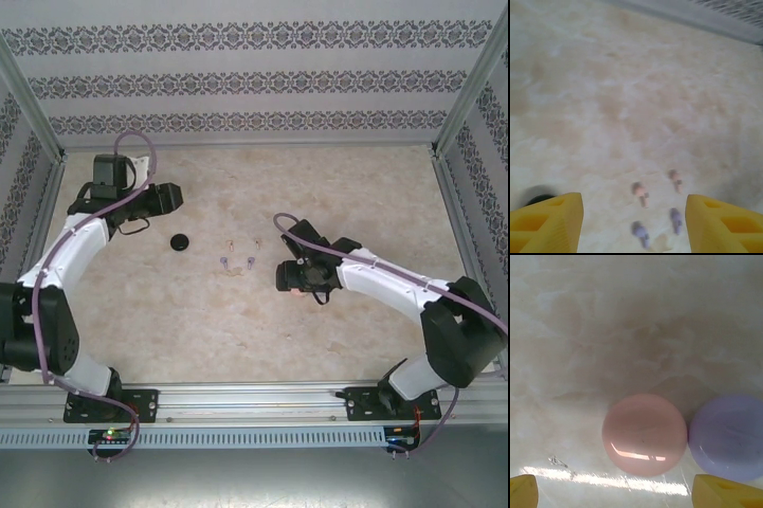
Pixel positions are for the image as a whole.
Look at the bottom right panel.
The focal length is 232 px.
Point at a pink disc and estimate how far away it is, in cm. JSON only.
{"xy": [644, 434], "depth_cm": 12.7}
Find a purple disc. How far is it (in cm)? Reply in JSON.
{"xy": [736, 437], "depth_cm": 12.0}
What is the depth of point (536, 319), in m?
0.149
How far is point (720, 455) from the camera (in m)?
0.124
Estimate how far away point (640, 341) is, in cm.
14.0
